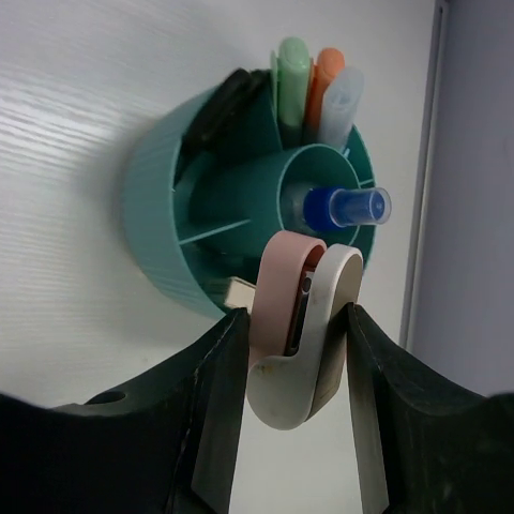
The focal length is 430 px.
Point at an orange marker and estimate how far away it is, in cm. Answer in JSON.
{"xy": [329, 74], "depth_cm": 20.7}
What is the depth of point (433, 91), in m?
0.525
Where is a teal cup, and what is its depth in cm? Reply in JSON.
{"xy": [154, 213], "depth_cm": 20.5}
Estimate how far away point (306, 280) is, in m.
0.139
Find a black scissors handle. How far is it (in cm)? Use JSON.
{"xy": [220, 114], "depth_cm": 20.0}
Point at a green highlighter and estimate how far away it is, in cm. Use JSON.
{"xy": [291, 80], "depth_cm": 20.6}
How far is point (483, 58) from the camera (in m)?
0.516
